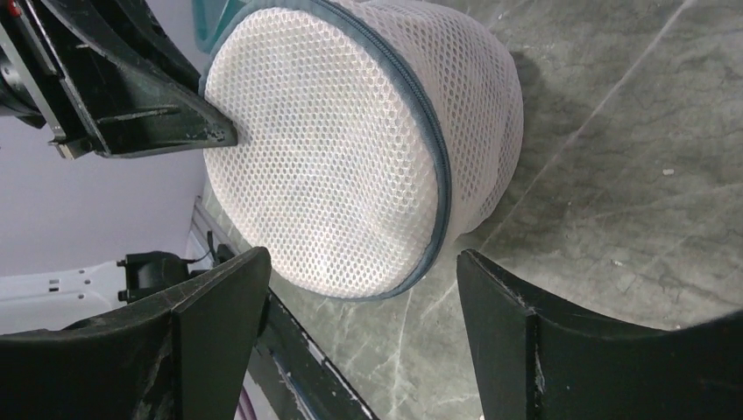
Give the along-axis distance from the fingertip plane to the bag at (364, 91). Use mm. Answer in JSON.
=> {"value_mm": 53}
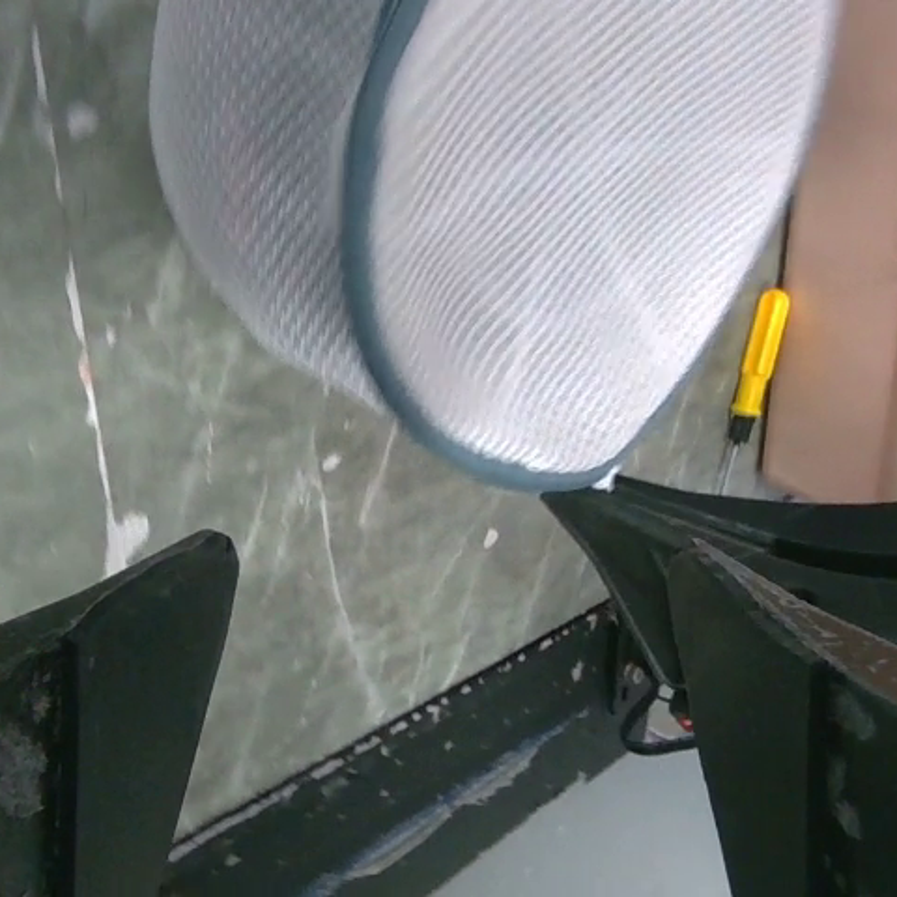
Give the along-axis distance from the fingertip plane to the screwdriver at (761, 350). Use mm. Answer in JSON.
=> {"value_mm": 296}
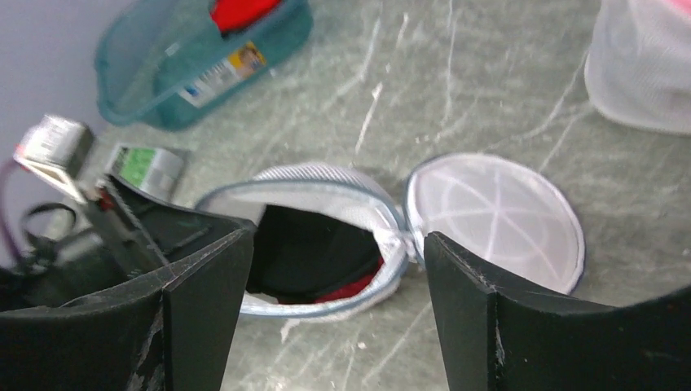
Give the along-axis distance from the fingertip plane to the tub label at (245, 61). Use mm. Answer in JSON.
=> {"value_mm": 373}
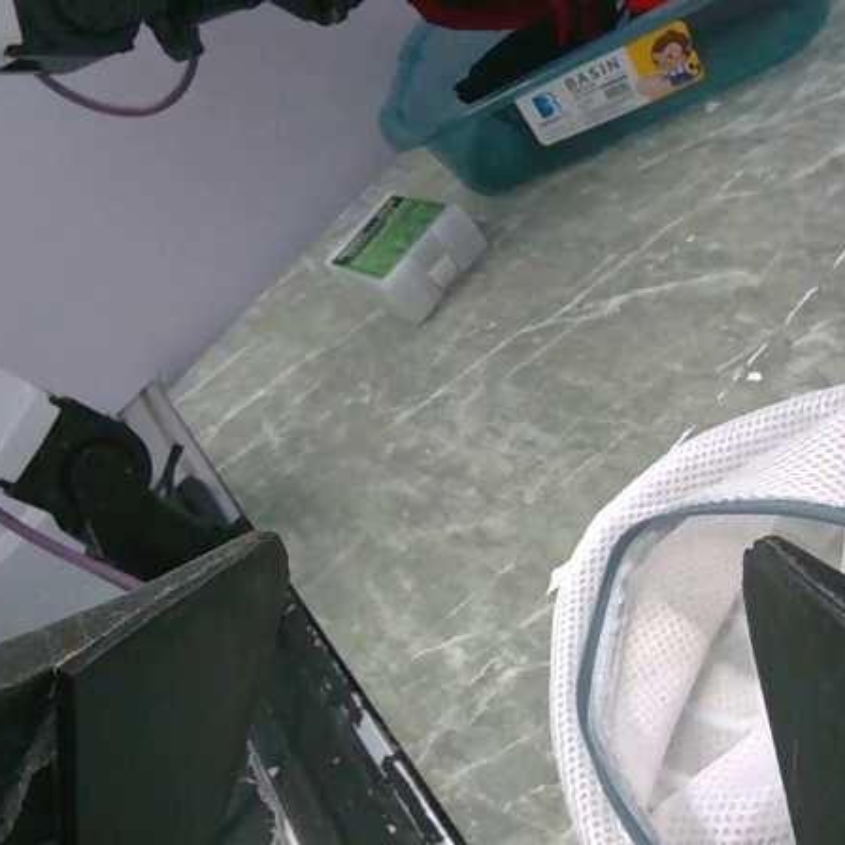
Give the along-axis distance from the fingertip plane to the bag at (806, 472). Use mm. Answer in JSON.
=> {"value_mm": 91}
